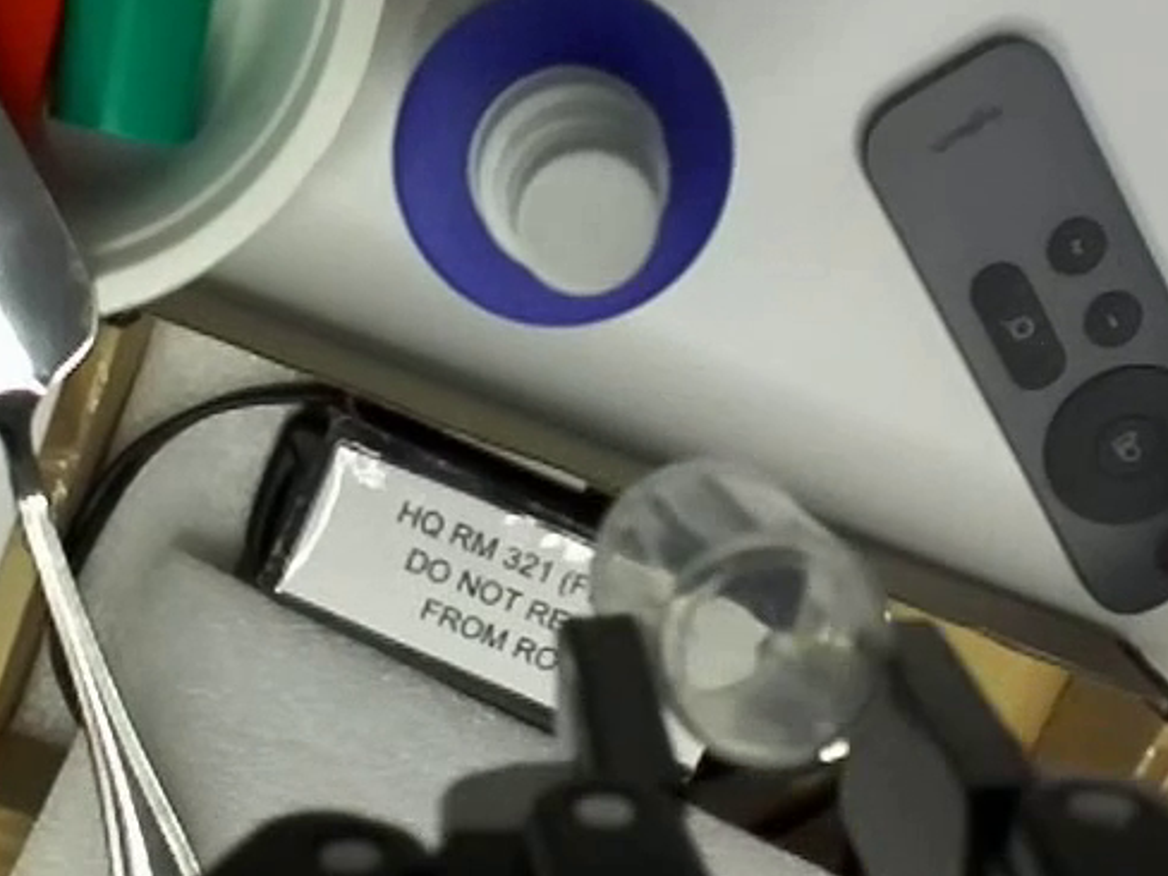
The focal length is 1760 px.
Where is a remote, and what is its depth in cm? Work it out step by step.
Pixel: (1068, 317)
Edge pixels: (970, 374), (1164, 277)
Size in pixels = √((1164 − 970)² + (374 − 277)²) = 217 px
Physical size ≈ 4.8 cm
Depth = focal length × physical size / size in pixels = 1760 × 4.8 / 217 = 38.9 cm
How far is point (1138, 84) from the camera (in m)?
0.386
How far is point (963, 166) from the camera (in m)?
0.388
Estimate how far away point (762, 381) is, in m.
0.411
